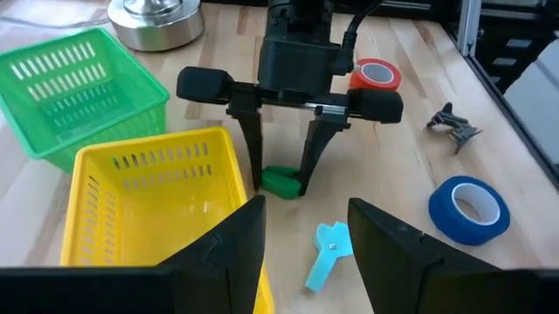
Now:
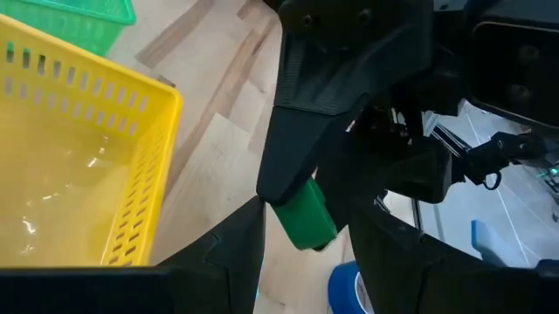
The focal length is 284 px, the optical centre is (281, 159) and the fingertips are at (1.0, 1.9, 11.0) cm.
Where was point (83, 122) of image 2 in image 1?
[177, 183]
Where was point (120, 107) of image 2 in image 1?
[193, 160]
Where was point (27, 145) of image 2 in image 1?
[156, 216]
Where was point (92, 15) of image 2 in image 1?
[143, 110]
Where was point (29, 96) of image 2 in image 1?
[139, 184]
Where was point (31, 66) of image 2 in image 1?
[131, 165]
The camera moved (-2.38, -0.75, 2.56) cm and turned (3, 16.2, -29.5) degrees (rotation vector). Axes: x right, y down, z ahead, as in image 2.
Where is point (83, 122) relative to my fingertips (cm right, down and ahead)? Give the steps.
Match in image 1: (177, 183)
Lens distortion: small
With the camera's turn undone = (177, 183) rotated by (-3, -16.2, 29.5) degrees = (74, 116)
Shift in x = 74 - 83 = -9 px, too small to triangulate
Estimated depth ≈ 19.3 cm
Right of the camera ≈ -13.7 cm
Down from the camera ≈ -2.5 cm
Offset = (right, down, depth) - fingertips = (-13.7, -2.5, 19.3) - (1.0, 1.9, 11.0) = (-14.7, -4.4, 8.3) cm
Between the fingers? no
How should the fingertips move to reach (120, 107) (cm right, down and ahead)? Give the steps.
Match in image 1: (193, 160)
Lens distortion: small
With the camera's turn undone = (193, 160) rotated by (-3, -16.2, 29.5) degrees = (107, 104)
Shift in x = 107 - 120 = -13 px
Pixels from centre = 107 - 281 = -174 px
Depth = (focal length · move right - pixels from centre · move ahead) / shift = (284 · (-2.38) - (-174) · 2.56) / (-13) = (-675.92 - (-445.44)) / (-13) = -230.48 / (-13) = 17.7 cm
Right of the camera ≈ -10.2 cm
Down from the camera ≈ -3.3 cm
Offset = (right, down, depth) - fingertips = (-10.2, -3.3, 17.7) - (1.0, 1.9, 11.0) = (-11.2, -5.2, 6.7) cm
Between the fingers? no
